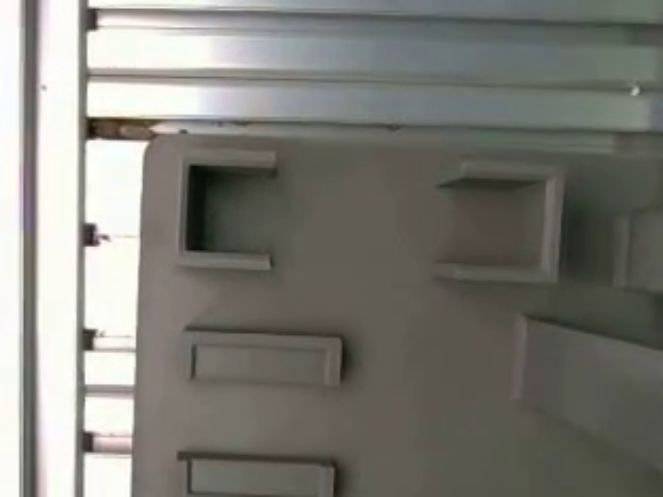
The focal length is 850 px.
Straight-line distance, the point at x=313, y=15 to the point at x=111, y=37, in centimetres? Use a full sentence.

From the point at x=313, y=15 to the point at x=111, y=37 it is 7.5 cm.

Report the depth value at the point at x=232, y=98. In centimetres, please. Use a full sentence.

By my estimate, the point at x=232, y=98 is 31.8 cm from the camera.

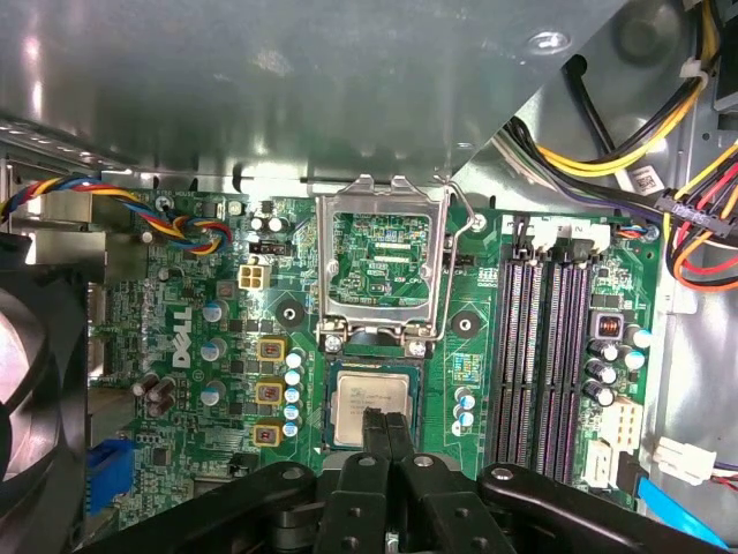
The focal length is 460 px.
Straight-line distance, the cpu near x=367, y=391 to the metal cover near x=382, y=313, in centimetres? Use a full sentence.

From the cpu near x=367, y=391 to the metal cover near x=382, y=313 it is 3.4 cm.

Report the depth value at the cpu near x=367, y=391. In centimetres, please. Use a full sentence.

By my estimate, the cpu near x=367, y=391 is 19.2 cm from the camera.

